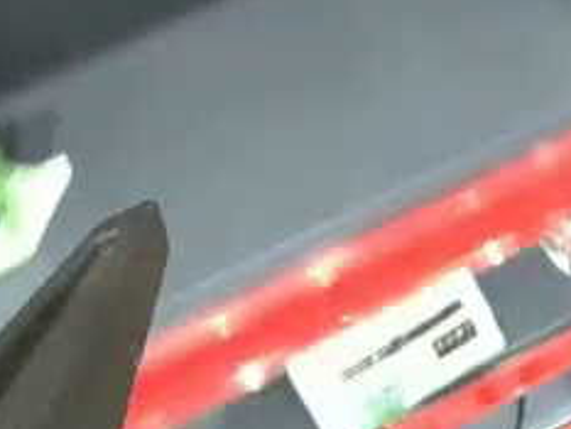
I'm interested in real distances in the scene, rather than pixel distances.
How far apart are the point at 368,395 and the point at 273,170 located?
0.364 metres

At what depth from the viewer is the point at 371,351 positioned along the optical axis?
0.670 m

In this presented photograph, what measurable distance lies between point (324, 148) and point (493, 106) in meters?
0.077

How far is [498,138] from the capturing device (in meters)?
0.342

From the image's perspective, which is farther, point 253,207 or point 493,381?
point 493,381

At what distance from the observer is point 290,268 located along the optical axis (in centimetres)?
33.6

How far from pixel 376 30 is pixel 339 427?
0.392 meters

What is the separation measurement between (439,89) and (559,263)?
42.2 cm

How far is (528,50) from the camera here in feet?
1.178

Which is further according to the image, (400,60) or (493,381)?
(493,381)

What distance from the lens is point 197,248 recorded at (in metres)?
0.347

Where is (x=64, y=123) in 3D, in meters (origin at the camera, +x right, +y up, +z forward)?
(-0.098, 0.040, 0.390)

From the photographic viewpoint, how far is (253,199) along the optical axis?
35.3 cm

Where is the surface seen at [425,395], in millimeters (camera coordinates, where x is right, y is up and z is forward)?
(122, -159, 686)

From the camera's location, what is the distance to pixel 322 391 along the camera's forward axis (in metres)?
0.667

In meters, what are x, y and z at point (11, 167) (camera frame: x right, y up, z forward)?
(-0.120, 0.020, 0.384)

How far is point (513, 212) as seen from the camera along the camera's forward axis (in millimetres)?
349

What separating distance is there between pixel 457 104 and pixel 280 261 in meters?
0.105

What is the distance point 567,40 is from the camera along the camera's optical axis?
0.357 m

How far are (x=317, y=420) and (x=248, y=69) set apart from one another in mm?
374
